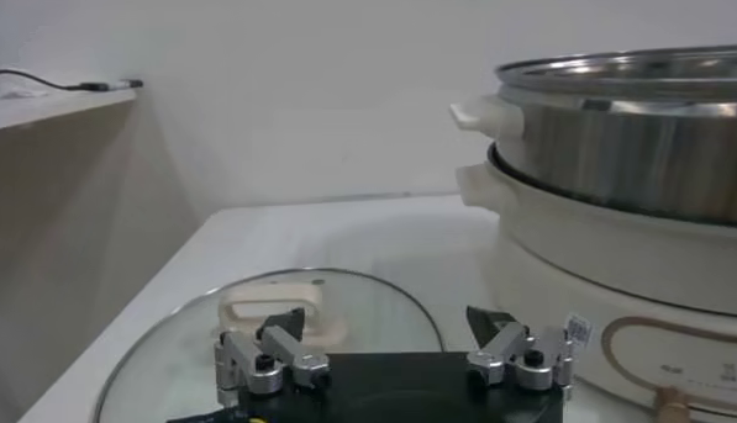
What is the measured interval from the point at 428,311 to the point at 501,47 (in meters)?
0.42

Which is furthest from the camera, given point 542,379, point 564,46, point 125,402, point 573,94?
point 564,46

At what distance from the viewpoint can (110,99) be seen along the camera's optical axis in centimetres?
57.6

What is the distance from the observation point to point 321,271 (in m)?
0.47

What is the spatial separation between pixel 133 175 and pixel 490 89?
60.9cm

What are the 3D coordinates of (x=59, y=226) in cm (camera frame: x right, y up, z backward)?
(-56.2, -2.7, -72.6)

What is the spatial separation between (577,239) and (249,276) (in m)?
0.36

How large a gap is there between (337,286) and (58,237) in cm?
61.2

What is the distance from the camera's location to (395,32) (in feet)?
1.98

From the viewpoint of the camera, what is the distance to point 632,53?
41.4cm

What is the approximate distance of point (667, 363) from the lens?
24.7 centimetres

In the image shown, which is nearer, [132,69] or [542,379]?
[542,379]

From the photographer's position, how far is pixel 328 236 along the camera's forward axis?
1.880ft

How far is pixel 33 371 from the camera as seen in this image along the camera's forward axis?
2.814 feet

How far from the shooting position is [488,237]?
0.54 meters

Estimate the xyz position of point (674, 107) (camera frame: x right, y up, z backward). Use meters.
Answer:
(0.153, 0.052, -0.202)

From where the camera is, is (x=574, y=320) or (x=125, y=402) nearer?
(x=574, y=320)
